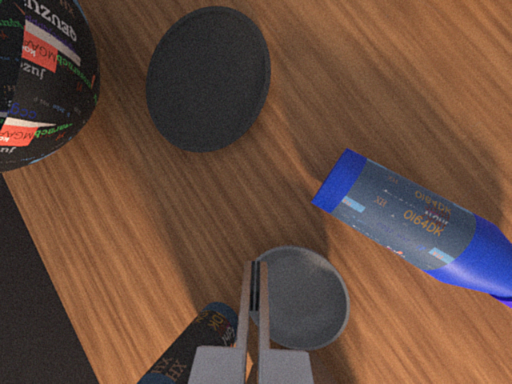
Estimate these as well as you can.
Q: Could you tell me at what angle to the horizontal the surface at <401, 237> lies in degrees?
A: 29°
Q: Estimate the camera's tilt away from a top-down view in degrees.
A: 17°
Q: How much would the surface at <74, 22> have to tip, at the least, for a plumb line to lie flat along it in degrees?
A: 27°
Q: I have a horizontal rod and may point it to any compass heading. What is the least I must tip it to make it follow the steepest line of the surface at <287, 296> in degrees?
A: 0°
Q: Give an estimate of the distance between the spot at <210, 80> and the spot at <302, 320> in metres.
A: 0.243 metres
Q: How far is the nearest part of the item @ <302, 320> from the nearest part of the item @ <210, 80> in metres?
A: 0.102 metres
